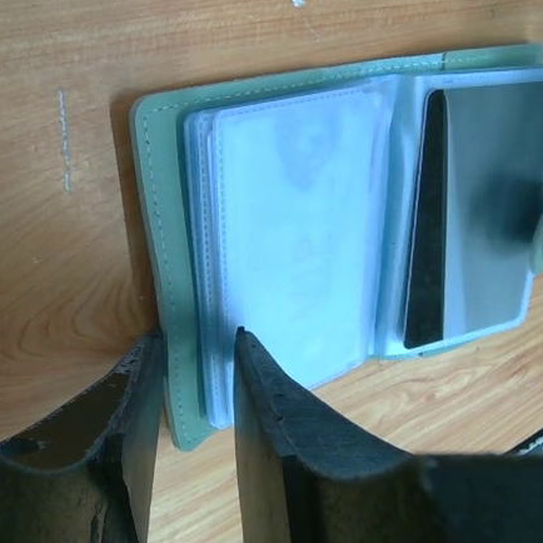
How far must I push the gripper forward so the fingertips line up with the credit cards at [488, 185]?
5.4 cm
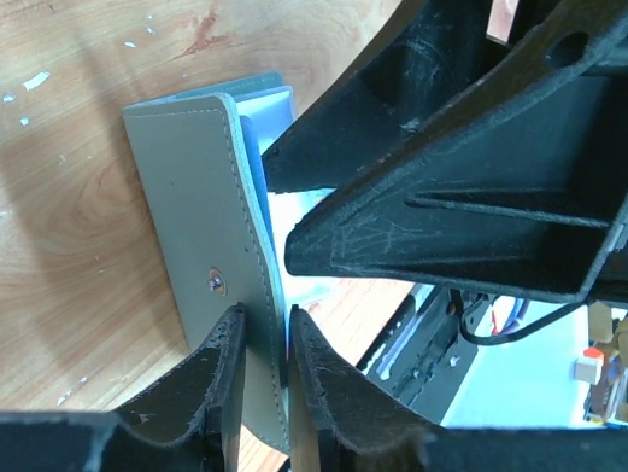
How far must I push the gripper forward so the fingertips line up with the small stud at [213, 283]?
1.3 cm
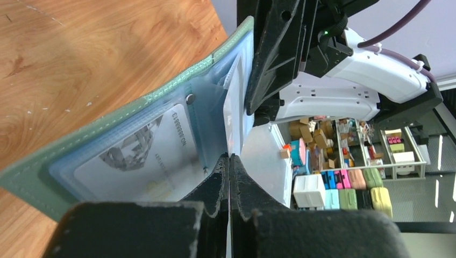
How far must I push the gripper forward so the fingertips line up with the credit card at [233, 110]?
2.0 cm
